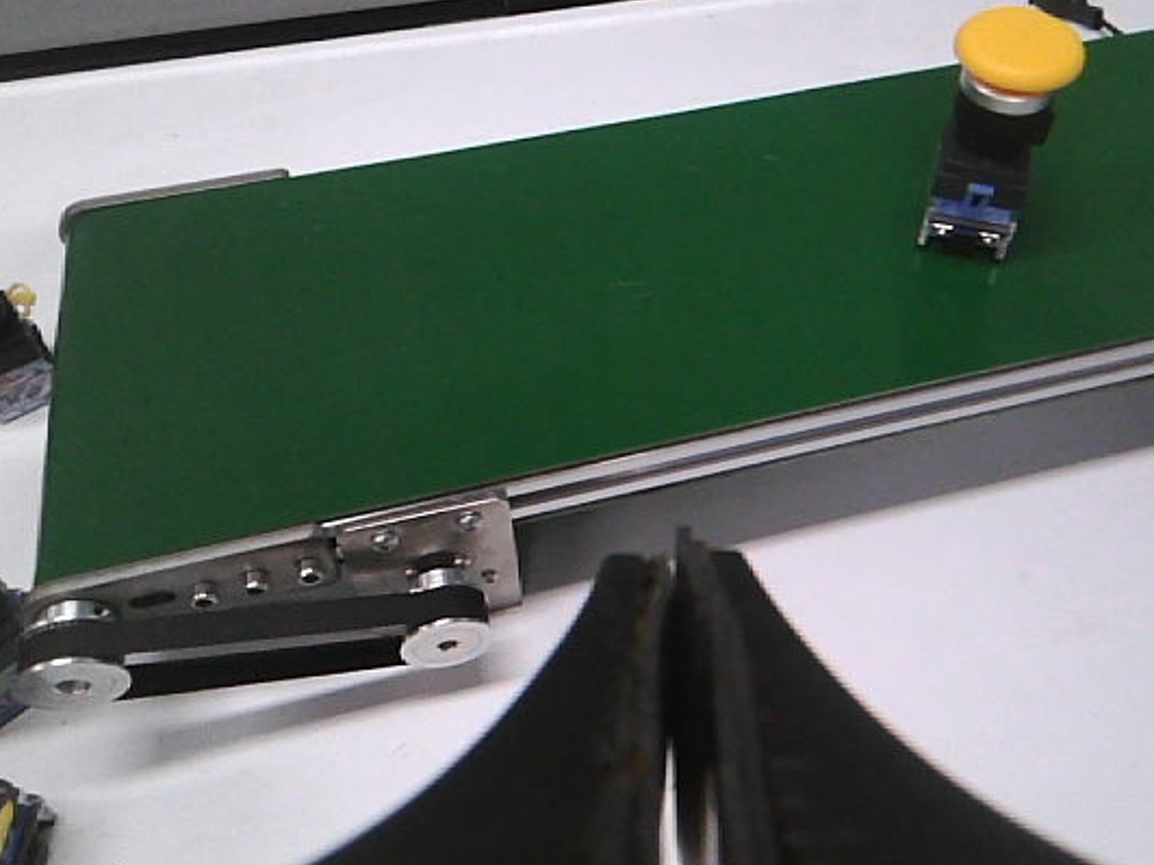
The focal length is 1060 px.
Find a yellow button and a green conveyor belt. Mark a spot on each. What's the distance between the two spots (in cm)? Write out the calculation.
Yellow button: pixel (1016, 48), depth ≈ 31.2 cm
Green conveyor belt: pixel (302, 350), depth ≈ 34.1 cm
Difference in the image plane ≈ 23.5 cm
Depth difference = 34.1 - 31.2 = 2.9 cm
Total distance = √(difference in the image plane² + depth difference²) = √(23.5² + 2.9²) = 23.7 cm
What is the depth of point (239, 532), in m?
0.300
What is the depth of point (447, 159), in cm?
39.7
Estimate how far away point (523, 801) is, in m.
0.069
